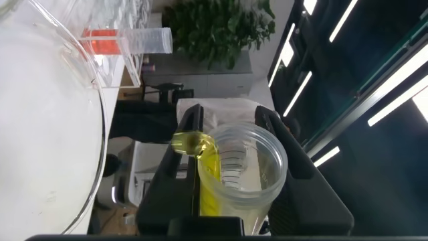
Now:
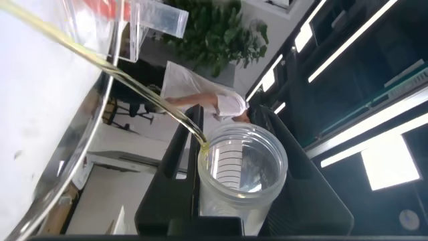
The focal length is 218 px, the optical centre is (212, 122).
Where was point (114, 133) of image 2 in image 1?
[151, 149]
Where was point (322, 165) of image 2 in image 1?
[370, 124]
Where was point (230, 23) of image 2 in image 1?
[231, 11]
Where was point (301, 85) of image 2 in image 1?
[323, 47]
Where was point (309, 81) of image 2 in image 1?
[331, 40]
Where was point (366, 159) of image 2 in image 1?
[420, 105]
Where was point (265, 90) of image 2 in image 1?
[286, 64]
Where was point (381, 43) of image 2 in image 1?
out of view
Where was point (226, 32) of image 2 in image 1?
[229, 21]
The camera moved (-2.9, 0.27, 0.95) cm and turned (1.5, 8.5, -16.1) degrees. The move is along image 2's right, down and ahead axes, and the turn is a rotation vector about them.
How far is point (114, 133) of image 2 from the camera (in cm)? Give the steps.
Match in image 1: (151, 149)
Lens distortion: small
Without the rotation = (151, 149) rotated by (-1.5, -8.5, 16.1) degrees = (108, 133)
Shift in x = 108 - 114 = -6 px, too small to triangulate
Depth ≈ 185.8 cm
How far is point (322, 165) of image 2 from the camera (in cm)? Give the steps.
Match in image 1: (370, 124)
Lens distortion: small
Without the rotation = (370, 124) rotated by (-1.5, -8.5, 16.1) degrees = (319, 165)
Shift in x = 319 - 322 = -3 px, too small to triangulate
Depth ≈ 340.5 cm
